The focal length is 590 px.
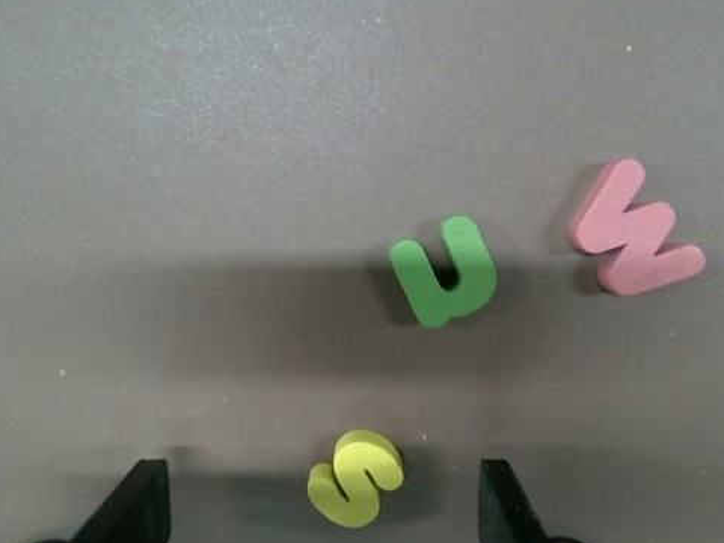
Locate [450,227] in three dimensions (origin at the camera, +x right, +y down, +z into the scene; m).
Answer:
(0.022, -0.011, 0.147)

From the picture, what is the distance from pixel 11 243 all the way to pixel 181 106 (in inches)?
2.27

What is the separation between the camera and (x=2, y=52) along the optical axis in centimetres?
14.4

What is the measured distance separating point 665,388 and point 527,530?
0.230 ft

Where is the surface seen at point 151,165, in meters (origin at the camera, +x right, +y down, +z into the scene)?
(-0.054, -0.027, 0.149)

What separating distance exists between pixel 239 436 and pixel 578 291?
0.329 feet

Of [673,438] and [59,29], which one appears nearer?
[59,29]

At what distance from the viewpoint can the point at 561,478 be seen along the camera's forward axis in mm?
166

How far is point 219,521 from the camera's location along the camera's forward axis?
0.541 feet

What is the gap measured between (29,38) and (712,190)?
18.1cm

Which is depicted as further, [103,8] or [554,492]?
[554,492]

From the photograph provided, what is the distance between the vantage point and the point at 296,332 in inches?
6.18

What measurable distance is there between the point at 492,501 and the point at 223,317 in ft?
0.265

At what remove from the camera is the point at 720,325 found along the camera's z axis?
160 mm

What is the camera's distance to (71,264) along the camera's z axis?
0.153 m

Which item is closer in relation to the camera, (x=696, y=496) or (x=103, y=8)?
(x=103, y=8)

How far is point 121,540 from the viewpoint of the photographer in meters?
0.124

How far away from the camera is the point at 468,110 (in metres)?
0.149

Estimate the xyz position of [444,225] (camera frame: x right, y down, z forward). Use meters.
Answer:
(0.021, -0.012, 0.148)

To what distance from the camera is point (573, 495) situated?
167 millimetres

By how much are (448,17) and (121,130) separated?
8.8 cm
